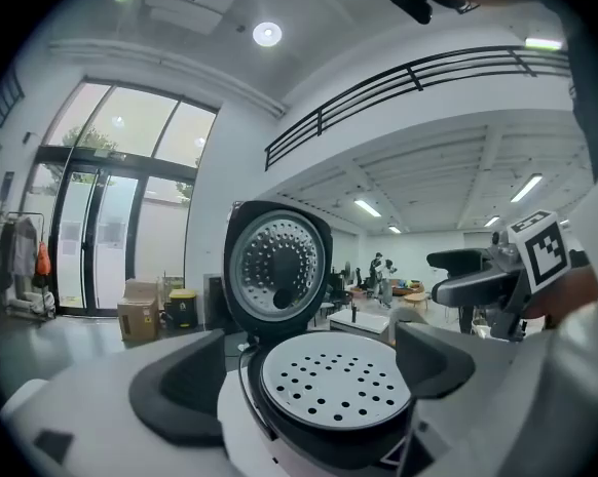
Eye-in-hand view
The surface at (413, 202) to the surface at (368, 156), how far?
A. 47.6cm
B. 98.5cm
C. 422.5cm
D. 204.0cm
D
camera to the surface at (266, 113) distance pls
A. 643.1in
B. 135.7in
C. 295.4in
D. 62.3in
B
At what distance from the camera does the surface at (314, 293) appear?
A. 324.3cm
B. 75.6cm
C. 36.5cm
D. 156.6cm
C
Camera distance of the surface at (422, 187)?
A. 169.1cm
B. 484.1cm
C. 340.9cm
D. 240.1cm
D
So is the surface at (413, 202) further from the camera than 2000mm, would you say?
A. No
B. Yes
B
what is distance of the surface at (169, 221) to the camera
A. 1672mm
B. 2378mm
B
